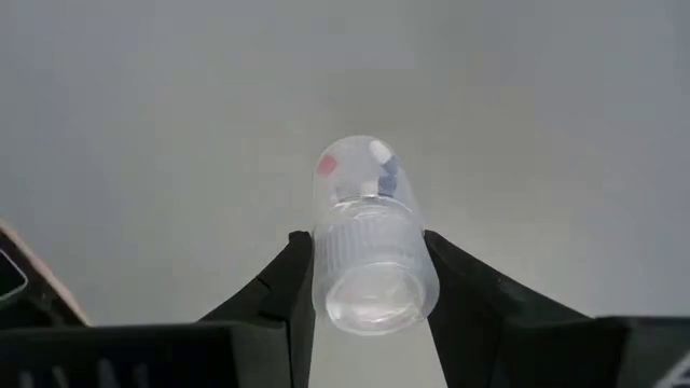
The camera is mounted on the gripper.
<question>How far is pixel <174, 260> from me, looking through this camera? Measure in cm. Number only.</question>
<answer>24.1</answer>
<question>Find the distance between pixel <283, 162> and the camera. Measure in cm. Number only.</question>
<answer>19.2</answer>
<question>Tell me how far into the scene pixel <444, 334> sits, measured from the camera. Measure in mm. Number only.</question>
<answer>84</answer>
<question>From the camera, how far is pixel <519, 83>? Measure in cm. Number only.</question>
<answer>14.5</answer>
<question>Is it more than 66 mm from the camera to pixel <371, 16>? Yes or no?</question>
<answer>Yes.</answer>
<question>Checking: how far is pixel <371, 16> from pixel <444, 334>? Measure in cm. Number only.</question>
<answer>13.7</answer>
